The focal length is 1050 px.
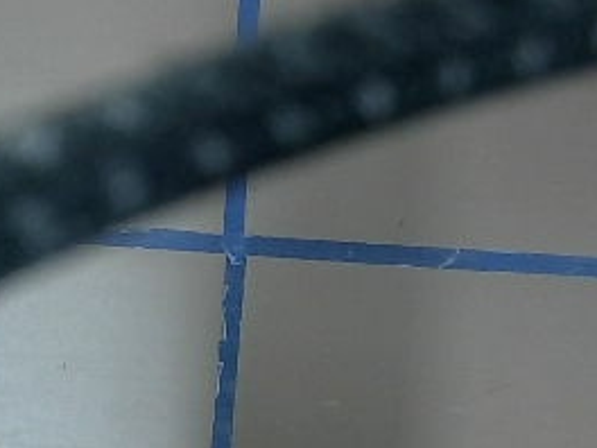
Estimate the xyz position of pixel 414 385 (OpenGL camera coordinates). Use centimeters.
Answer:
(5.5, -7.8, -51.8)

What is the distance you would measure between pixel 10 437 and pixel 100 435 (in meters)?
0.04

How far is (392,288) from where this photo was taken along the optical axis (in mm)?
514

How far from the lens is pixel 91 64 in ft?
1.60

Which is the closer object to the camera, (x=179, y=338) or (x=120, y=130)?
(x=120, y=130)

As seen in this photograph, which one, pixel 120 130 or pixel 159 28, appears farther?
pixel 159 28

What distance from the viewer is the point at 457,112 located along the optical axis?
512 millimetres

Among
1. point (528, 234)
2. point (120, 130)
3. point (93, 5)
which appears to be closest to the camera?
point (120, 130)

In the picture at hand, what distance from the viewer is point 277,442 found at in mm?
510

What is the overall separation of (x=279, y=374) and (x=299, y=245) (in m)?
0.06

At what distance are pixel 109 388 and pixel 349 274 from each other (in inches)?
5.02

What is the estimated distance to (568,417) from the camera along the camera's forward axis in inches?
20.81

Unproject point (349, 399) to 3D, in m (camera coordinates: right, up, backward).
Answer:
(0.024, -0.085, -0.514)

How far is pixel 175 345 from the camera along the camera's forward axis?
50.1 cm

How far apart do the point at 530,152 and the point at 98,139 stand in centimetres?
30.8

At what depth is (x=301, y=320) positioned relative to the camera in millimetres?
508

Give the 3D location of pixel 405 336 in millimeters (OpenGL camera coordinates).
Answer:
(51, -54, -516)

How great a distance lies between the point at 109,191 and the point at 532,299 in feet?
1.07

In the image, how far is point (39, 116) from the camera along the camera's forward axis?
0.49m

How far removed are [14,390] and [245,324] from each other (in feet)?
0.38

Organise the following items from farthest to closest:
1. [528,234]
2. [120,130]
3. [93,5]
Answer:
1. [528,234]
2. [93,5]
3. [120,130]

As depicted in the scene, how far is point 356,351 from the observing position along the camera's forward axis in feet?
1.68

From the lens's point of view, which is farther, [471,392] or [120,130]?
[471,392]
